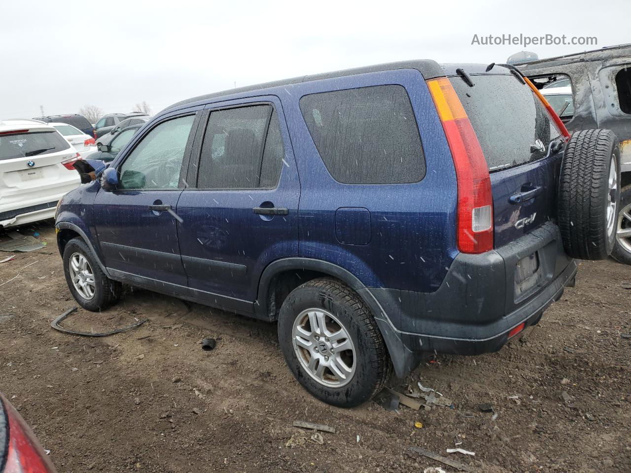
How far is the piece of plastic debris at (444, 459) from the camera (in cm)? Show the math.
Edges: (410, 446), (471, 471)
True span ≈ 32.7 cm
Apparent span = √((471 − 410)² + (471 − 446)²) = 66 px
Focal length ≈ 480 px
Depth = focal length × true span / apparent span = 480 × 32.7 / 66 = 237.8 cm
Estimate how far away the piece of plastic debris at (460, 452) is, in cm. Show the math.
Edges: (446, 449), (475, 453)
True span ≈ 14.9 cm
Apparent span = √((475 − 446)² + (453 − 449)²) = 29 px
Depth = focal length × true span / apparent span = 480 × 14.9 / 29 = 246.6 cm
